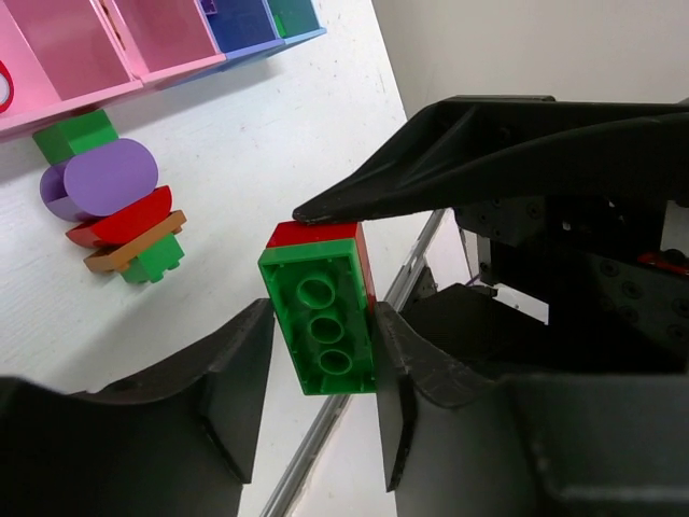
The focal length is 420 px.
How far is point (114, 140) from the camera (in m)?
0.262
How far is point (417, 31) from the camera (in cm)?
73.8
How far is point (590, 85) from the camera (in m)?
0.670
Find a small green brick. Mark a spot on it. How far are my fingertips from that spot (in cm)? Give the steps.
Where the fingertips would meet: pixel (321, 310), depth ≈ 14.9 cm
Small green brick: pixel (164, 255), depth ≈ 28.6 cm
Forward = object depth - fingertip depth = 28.6 - 14.9 = 13.7 cm
Right of the fingertips ≈ -11.2 cm
Down from the fingertips ≈ -2.1 cm
Distance = sqrt(forward^2 + right^2 + down^2) = sqrt(13.7^2 + (-11.2)^2 + (-2.1)^2) = 17.8 cm
